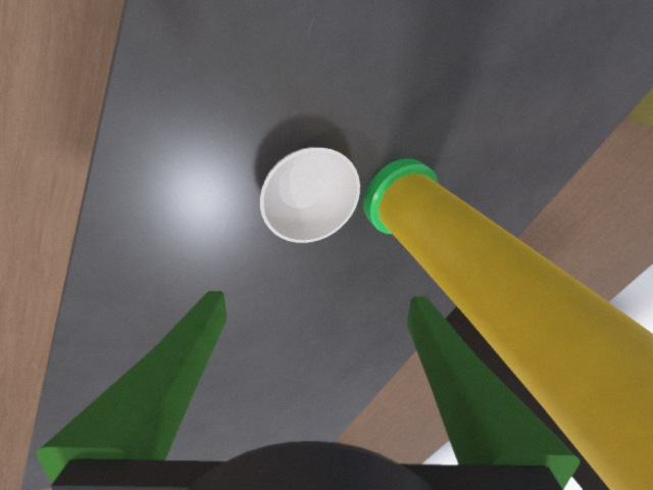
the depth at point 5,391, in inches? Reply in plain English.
Seen from the camera, point 5,391 lies at a depth of 51.3 in.
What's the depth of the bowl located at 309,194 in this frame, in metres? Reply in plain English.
The distance between the lens and the bowl located at 309,194 is 0.321 m.
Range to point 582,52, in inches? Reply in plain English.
The camera is separated from point 582,52 by 13.6 in.
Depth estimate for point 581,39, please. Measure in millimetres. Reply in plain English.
The camera is separated from point 581,39 by 334 mm.
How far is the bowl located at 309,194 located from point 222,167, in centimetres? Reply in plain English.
The distance of the bowl located at 309,194 from point 222,167 is about 8.9 cm.
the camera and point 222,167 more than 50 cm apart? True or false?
False.
